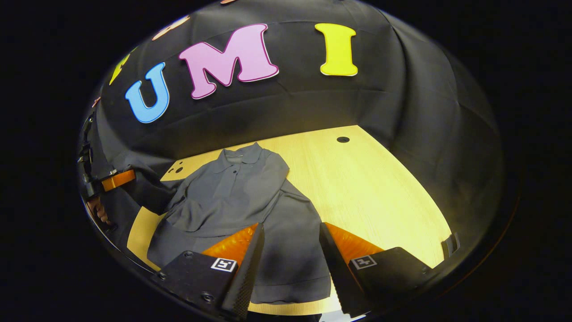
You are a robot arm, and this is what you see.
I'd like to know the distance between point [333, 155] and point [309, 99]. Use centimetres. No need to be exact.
roughly 27 cm
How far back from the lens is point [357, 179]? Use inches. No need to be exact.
roughly 14 in
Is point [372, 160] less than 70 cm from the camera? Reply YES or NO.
YES
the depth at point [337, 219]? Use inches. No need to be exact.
roughly 11 in
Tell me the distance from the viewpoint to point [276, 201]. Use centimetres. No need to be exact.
roughly 34 cm
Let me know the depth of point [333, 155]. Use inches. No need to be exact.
roughly 19 in
